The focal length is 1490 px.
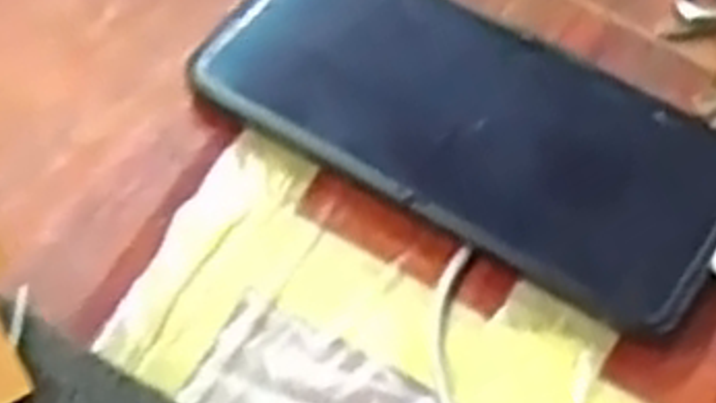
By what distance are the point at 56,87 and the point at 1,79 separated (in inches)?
0.73

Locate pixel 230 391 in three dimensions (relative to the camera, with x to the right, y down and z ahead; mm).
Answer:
(-36, 54, 427)

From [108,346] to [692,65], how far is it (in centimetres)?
21.3

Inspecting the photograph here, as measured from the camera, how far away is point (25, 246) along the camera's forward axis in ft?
1.514

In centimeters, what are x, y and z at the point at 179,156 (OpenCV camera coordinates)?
(-5.7, -1.4, 48.0)

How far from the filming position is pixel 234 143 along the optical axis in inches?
18.75

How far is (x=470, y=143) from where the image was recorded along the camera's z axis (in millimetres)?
464

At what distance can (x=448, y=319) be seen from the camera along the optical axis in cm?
44.1

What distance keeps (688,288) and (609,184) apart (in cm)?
4.1

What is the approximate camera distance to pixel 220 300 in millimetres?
445

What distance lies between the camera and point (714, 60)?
1.636ft

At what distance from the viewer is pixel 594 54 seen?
0.506m

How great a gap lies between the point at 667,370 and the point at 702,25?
0.136 meters

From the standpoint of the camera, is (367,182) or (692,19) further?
(692,19)

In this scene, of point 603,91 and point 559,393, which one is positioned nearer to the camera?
point 559,393

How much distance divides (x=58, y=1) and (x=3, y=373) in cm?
16.4

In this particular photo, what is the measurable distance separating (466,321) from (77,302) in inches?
4.57

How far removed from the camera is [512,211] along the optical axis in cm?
45.1

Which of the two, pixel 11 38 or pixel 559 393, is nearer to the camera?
pixel 559 393

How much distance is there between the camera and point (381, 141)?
1.524 ft

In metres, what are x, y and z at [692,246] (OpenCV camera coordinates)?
(0.100, 0.013, 0.438)
